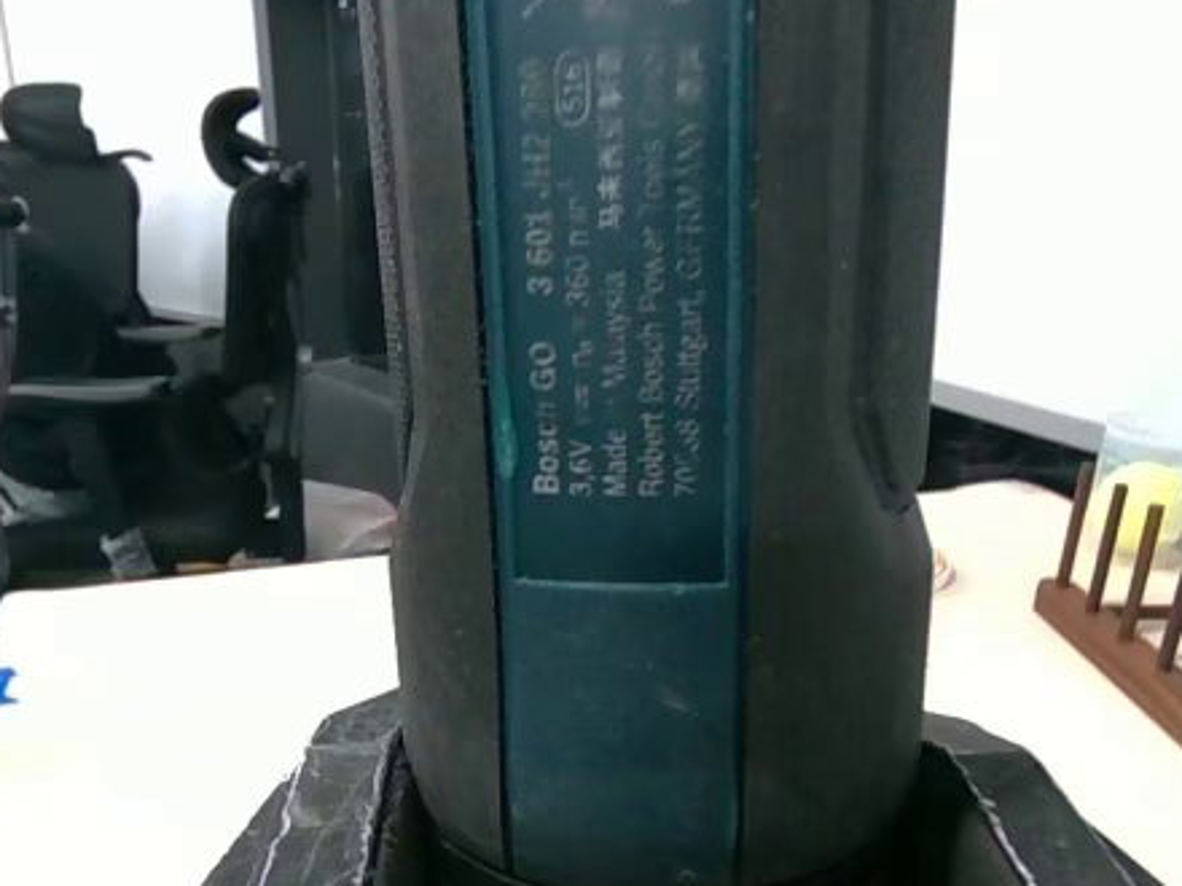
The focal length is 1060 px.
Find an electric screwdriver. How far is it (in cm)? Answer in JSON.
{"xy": [662, 181], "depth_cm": 5.7}
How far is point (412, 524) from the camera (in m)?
0.067
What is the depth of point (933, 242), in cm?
6.4
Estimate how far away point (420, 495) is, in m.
0.066
